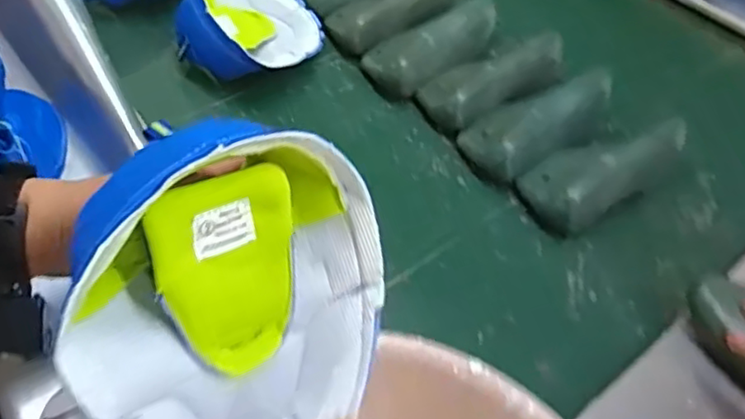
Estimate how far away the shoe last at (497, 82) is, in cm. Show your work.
Edges: (423, 113), (563, 43)
True size ~ 19.5 cm
Apparent size = sqrt((563 - 423)**2 + (113 - 43)**2) = 157 px
Focal length ~ 650 px
Depth = focal length * true size / apparent size = 650 * 19.5 / 157 = 80.7 cm
